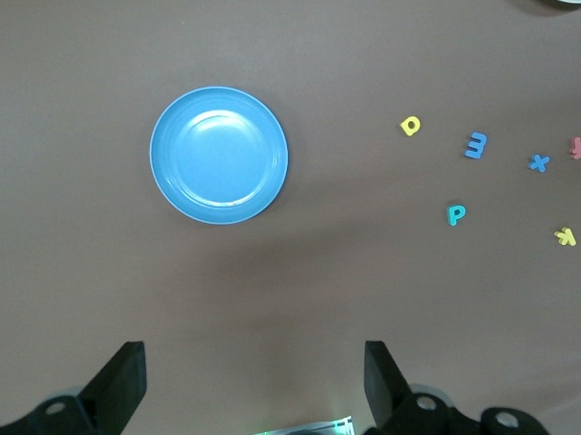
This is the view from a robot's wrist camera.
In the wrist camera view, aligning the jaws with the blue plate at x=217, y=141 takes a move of 81 millimetres to the left and 127 millimetres up.
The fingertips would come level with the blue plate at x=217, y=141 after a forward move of 393 millimetres.
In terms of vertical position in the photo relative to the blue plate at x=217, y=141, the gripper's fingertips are further down.
